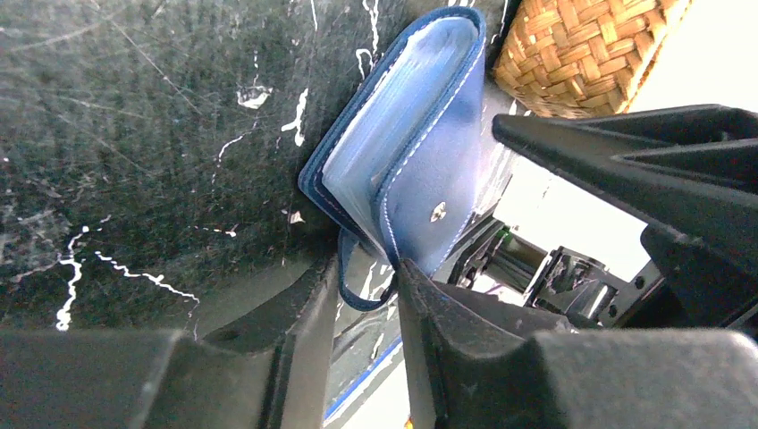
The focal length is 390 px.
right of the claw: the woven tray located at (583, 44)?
Yes.

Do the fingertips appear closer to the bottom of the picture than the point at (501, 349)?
No.

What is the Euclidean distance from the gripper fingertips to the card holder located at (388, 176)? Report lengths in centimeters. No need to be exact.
5 centimeters.

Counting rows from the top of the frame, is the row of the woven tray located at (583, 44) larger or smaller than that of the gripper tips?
Smaller.

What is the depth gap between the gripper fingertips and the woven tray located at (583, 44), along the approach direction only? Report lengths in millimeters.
85 millimeters.

